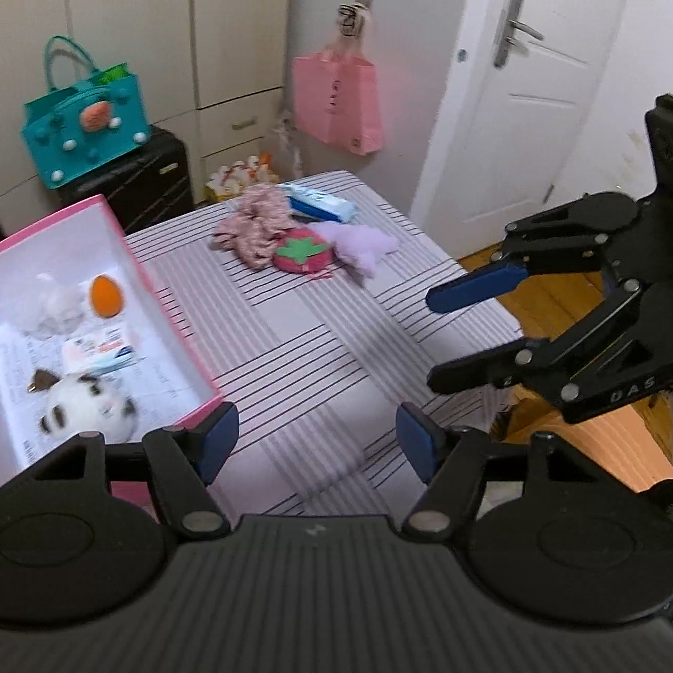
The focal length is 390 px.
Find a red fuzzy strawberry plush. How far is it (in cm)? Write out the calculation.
Pixel: (302, 253)
Endpoints: (279, 242), (329, 263)
Size in pixels = √((329 - 279)² + (263 - 242)²) = 54 px
Real size ≈ 6.4 cm
Distance from the camera = focal length · real size / size in pixels = 390 · 6.4 / 54 = 46.2 cm
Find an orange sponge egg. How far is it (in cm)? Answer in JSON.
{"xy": [106, 295], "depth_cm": 37.6}
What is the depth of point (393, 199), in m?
1.109
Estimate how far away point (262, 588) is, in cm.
4.3
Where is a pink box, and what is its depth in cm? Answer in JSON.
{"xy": [77, 244], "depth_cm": 38.0}
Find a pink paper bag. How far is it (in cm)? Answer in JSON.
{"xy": [336, 87], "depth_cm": 95.6}
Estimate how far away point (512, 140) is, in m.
1.051
